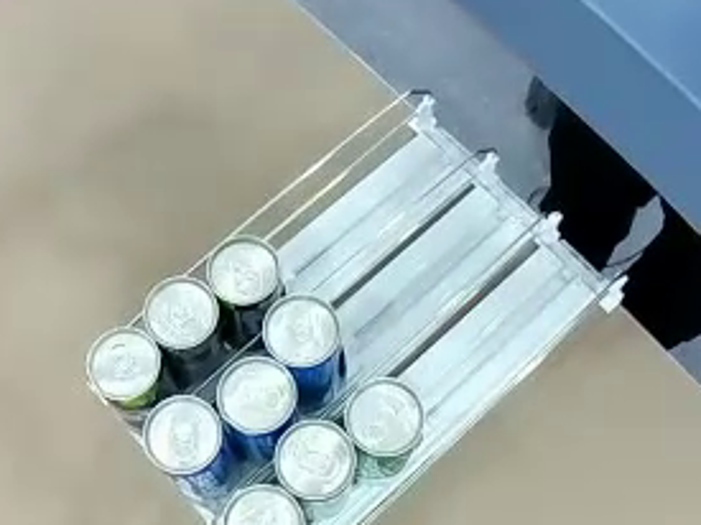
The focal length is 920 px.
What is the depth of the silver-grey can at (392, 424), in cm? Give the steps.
Real size ≈ 4.8 cm
Edge pixels: (351, 436), (422, 417)
Size in pixels = sqrt((422 - 351)^2 + (436 - 417)^2) = 73 px
Distance = focal length * real size / size in pixels = 920 * 4.8 / 73 = 60.5 cm
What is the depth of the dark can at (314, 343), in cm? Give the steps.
Real size ≈ 4.4 cm
Edge pixels: (281, 364), (338, 330)
Size in pixels = sqrt((338 - 281)^2 + (364 - 330)^2) = 66 px
Distance = focal length * real size / size in pixels = 920 * 4.4 / 66 = 61.3 cm
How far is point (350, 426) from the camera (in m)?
0.583
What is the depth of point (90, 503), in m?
0.706
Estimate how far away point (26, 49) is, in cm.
84.1
